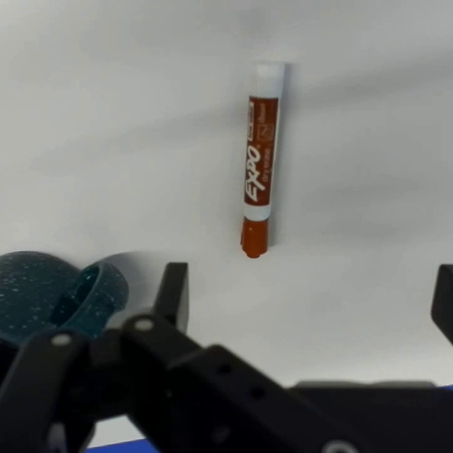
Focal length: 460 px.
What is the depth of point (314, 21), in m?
0.252
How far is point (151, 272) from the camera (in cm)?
32.4
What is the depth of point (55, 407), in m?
0.088
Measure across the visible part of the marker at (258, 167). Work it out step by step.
True size ~ 12.3 cm
Endpoints: (250, 257), (269, 62)
Apparent size = sqrt((269 - 250)**2 + (257 - 62)**2) = 196 px
